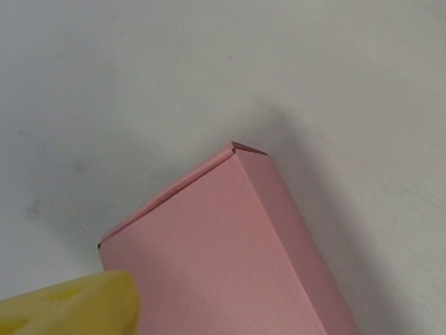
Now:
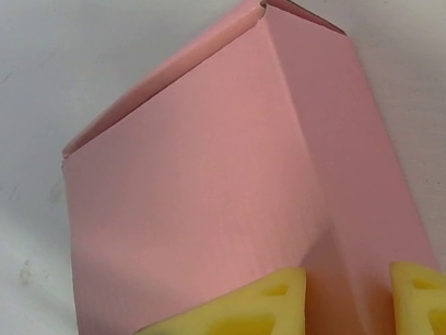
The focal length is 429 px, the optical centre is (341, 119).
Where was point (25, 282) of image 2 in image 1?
[30, 213]
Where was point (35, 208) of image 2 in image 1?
[55, 165]
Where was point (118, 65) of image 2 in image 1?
[160, 105]
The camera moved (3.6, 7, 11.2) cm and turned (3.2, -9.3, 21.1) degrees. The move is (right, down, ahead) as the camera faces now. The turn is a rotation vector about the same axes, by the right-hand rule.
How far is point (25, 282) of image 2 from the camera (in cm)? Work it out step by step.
Same point in image 1: (30, 213)
Lens distortion: too large to triangulate
Depth: about 23.1 cm
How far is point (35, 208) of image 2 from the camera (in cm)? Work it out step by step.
Same point in image 1: (55, 165)
Lens distortion: small
Corrected for the turn = (55, 165) rotated by (-3.2, 9.3, -21.1) degrees = (178, 265)
Disparity in x = 178 - 35 = 143 px
Pixels from centre = 178 - 341 = -163 px
Depth = (focal length * move right - pixels from centre * move ahead) / disparity = (429 * 3.6 - (-163) * 11.2) / 143 = (1544.4 - (-1825.6)) / 143 = 3370 / 143 = 23.6 cm
